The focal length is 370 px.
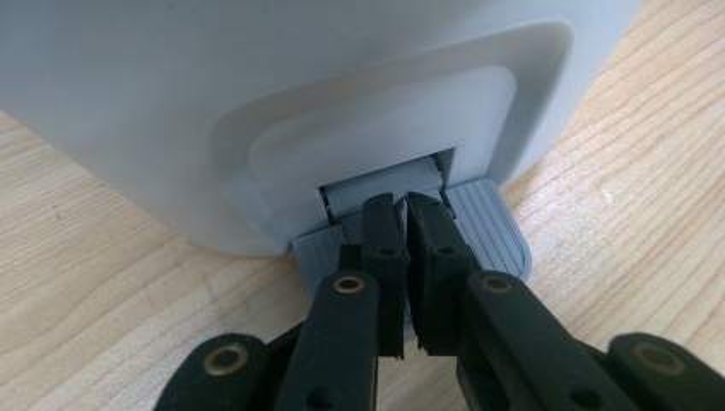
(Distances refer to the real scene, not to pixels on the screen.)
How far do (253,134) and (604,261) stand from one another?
4.58 inches

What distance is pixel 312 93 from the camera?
6.1 centimetres

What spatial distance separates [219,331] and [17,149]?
0.134m

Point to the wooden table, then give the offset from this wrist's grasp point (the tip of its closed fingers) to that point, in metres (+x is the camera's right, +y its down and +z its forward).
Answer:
(103, 283), offset (-0.102, 0.021, 0.017)

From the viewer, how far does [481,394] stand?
6.5cm

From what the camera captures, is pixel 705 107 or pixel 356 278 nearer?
pixel 356 278

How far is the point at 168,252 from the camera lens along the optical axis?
13.3 cm

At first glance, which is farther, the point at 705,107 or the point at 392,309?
the point at 705,107

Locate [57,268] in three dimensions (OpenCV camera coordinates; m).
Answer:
(-0.111, 0.023, 0.134)

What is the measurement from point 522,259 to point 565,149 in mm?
70

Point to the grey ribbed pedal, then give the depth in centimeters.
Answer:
(488,225), 9.8 centimeters

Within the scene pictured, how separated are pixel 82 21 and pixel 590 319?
136mm

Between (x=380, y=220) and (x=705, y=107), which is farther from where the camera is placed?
(x=705, y=107)

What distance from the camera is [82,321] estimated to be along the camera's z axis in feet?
0.406

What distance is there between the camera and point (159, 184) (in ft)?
0.234

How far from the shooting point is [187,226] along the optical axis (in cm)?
8.8

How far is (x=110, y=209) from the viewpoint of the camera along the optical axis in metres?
0.144

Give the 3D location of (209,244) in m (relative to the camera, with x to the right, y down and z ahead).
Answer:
(-0.040, 0.010, 0.098)

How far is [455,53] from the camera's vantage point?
6.2cm
